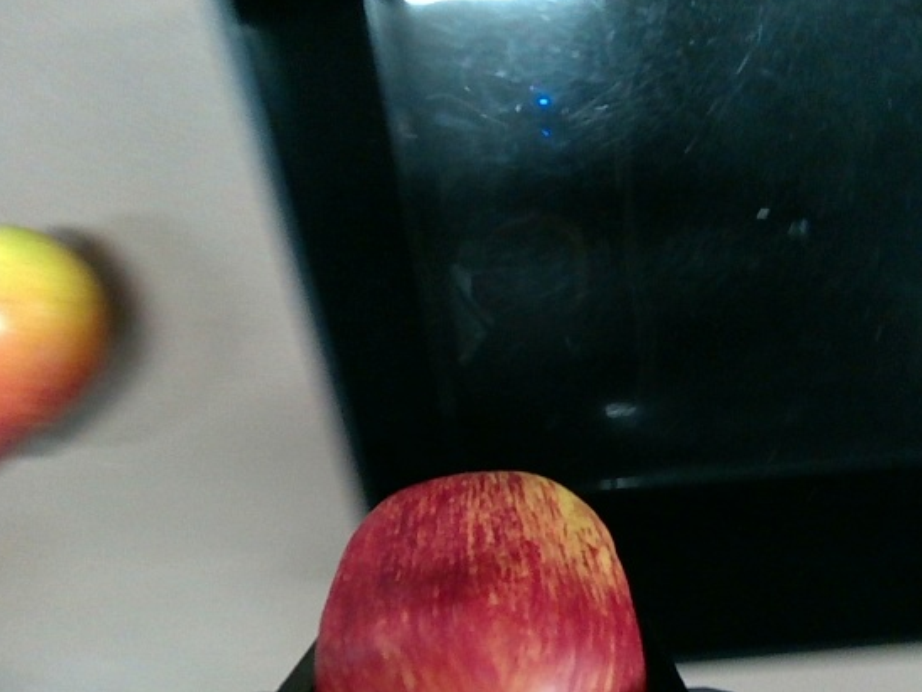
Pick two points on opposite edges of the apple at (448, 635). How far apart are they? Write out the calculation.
Actual size ≈ 6.6 cm
Edge pixels: (318, 635), (640, 635)
Size in pixels = 640 - 318 = 322 px
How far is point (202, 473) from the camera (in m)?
0.315
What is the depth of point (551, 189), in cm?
24.9
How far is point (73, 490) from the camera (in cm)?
32.1
